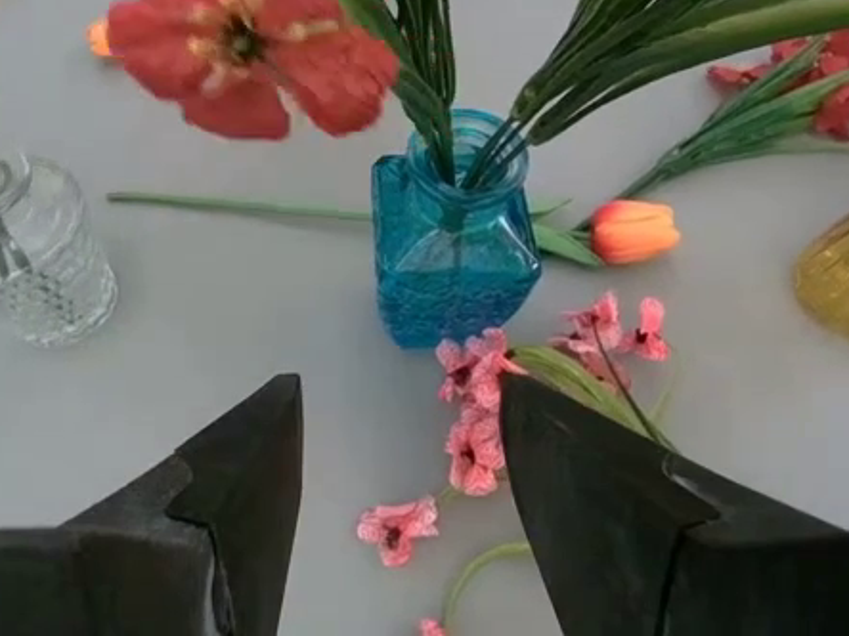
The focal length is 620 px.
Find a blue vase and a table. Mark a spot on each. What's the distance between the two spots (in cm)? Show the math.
Blue vase: pixel (450, 235), depth ~ 24.6 cm
Table: pixel (348, 449), depth ~ 30.6 cm
Difference across the image ~ 10.7 cm
Depth difference = 30.6 - 24.6 = 6.0 cm
Straight-line distance = sqrt(difference across the image**2 + depth difference**2) = sqrt(10.7**2 + 6.0**2) = 12.3 cm
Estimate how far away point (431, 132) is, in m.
0.231
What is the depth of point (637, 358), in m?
0.330
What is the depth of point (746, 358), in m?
0.330
